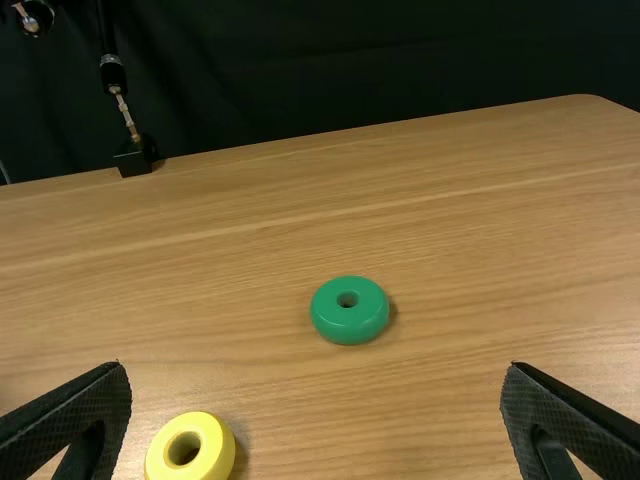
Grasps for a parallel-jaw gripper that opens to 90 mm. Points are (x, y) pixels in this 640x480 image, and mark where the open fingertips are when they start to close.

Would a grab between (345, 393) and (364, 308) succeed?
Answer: No

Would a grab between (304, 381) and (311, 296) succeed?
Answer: No

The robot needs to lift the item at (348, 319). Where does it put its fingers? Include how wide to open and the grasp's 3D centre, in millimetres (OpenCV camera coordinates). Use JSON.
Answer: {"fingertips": [[299, 320], [402, 310]], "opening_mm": 78, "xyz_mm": [28, 56, 293]}

